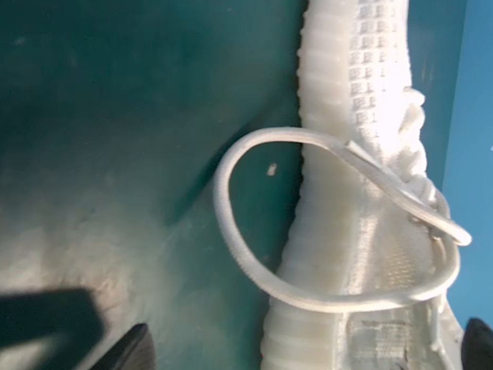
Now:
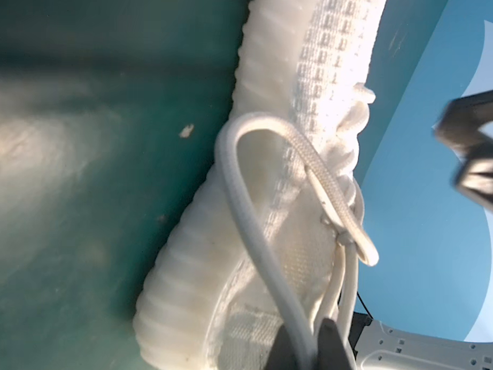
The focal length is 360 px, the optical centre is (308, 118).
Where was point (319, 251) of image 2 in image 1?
[417, 247]
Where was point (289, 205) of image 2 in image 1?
[376, 211]
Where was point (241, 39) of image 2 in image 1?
[298, 81]
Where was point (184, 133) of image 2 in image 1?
[270, 172]
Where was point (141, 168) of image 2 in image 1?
[243, 208]
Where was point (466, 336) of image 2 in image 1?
out of view
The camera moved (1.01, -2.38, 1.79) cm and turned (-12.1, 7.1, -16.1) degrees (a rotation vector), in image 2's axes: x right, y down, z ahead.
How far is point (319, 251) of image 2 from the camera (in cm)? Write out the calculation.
In image 1: (417, 247)
Lens distortion: small, but non-square pixels can throw off triangulation
Estimated depth ~ 14.0 cm
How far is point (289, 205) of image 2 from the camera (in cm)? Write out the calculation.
In image 1: (376, 211)
Lens distortion: small, but non-square pixels can throw off triangulation
Estimated depth ~ 14.4 cm
